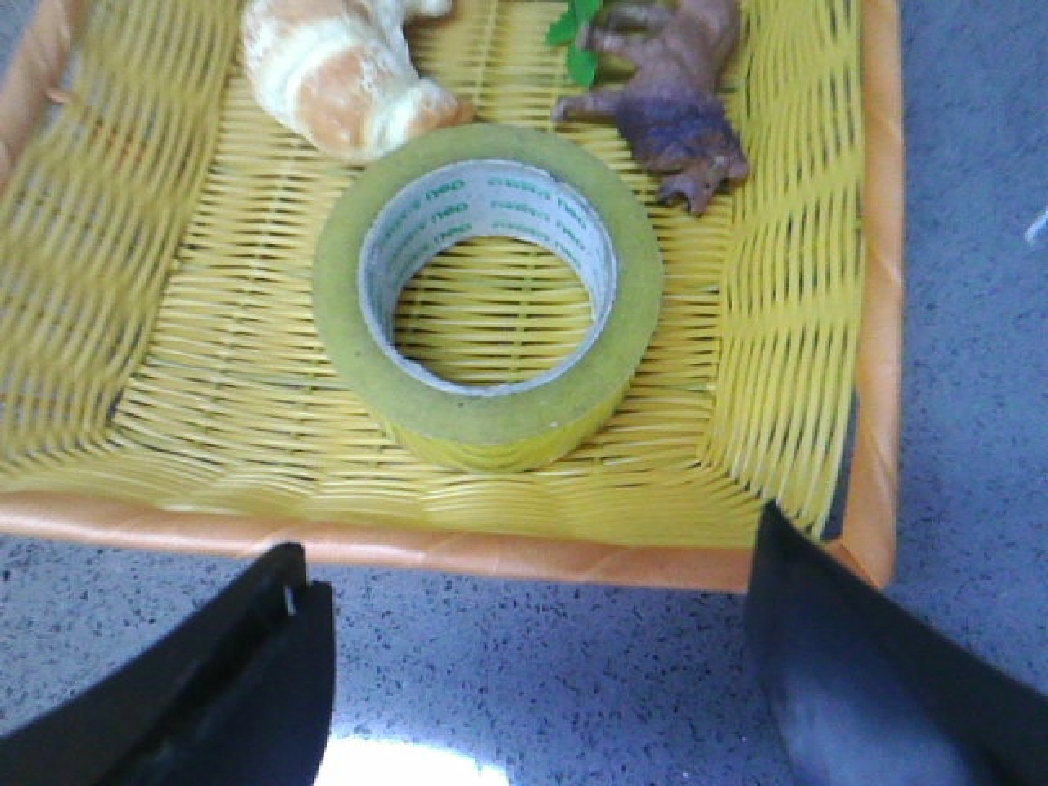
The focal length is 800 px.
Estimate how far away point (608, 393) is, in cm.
24.2
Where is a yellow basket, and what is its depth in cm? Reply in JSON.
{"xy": [184, 418], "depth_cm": 28.6}
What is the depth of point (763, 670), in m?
0.110
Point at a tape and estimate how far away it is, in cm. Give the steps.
Location: (452, 187)
Endpoints: (361, 397), (624, 183)
Span in the image = sqrt((624 - 361)^2 + (397 - 183)^2) = 339 px
Real span ≈ 10.9 cm
Distance = focal length * real span / span in the image = 800 * 10.9 / 339 = 25.7 cm
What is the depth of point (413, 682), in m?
0.268
